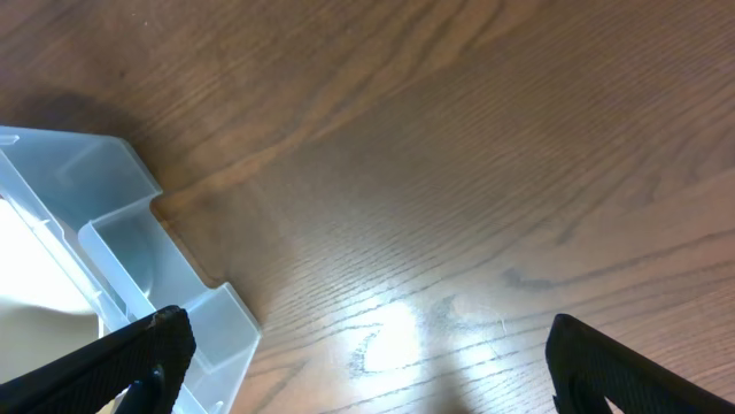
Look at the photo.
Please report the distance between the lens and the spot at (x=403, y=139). About 31.2cm.
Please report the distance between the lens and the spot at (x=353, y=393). About 36.6cm.
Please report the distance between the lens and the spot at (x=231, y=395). About 28.4cm.
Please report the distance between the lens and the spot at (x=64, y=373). About 6.6cm.
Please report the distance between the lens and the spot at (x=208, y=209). About 34.1cm.
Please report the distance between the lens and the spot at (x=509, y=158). About 30.7cm.
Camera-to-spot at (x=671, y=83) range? About 28.5cm.
